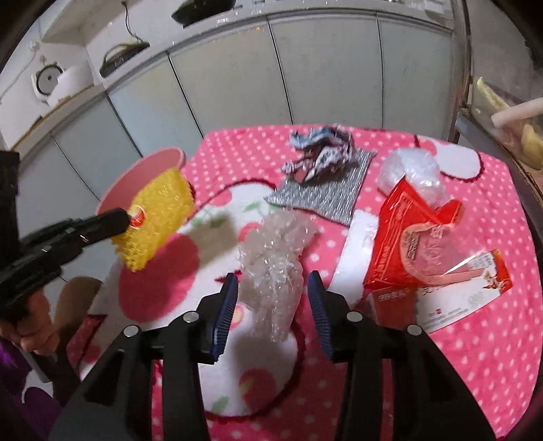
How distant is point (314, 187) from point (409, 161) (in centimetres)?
9.8

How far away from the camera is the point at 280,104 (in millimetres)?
724

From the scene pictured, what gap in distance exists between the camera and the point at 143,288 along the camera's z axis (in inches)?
7.18

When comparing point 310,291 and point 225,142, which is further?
point 225,142

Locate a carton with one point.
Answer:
[451,299]

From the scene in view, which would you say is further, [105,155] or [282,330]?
[105,155]

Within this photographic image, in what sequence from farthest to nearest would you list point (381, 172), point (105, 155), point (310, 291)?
point (105, 155) > point (381, 172) > point (310, 291)

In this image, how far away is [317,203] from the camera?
0.623 feet

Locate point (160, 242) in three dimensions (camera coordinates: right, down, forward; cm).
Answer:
(-8.2, 1.3, 13.7)

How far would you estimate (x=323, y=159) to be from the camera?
0.180 m

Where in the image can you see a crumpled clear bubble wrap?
(275,257)

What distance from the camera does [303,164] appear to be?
0.191 metres

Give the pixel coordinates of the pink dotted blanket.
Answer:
(457, 356)

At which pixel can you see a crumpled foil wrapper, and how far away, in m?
(322, 152), 0.178 m

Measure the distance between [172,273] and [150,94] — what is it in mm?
862

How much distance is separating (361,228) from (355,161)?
95mm

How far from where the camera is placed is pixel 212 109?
2.417 ft

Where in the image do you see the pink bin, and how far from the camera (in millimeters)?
(149, 169), 407 millimeters

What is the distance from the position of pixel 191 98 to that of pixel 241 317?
852 mm

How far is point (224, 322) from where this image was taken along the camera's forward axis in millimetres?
83

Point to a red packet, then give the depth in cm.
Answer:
(413, 233), 13.3 cm

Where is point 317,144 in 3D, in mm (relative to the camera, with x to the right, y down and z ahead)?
(43, -75, 184)

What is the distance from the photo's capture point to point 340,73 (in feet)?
1.965
